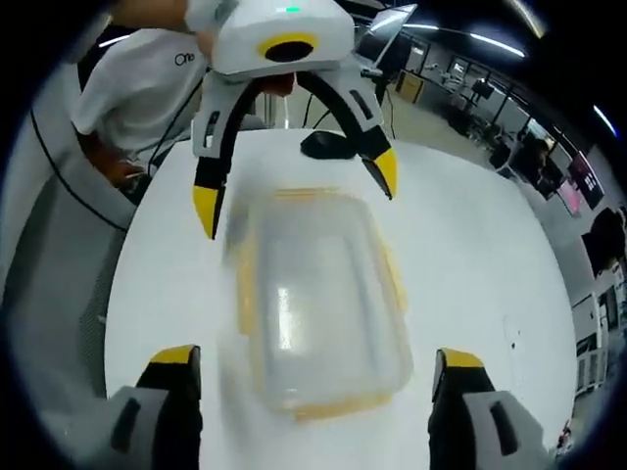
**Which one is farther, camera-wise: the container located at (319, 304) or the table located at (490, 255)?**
The table

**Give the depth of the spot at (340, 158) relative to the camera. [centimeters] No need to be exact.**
34 cm

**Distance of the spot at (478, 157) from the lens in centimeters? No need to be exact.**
236 cm

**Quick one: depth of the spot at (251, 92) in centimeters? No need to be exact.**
11 cm

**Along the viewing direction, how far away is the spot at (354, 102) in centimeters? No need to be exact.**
12 cm

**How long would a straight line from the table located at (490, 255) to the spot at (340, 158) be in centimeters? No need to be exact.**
33 cm

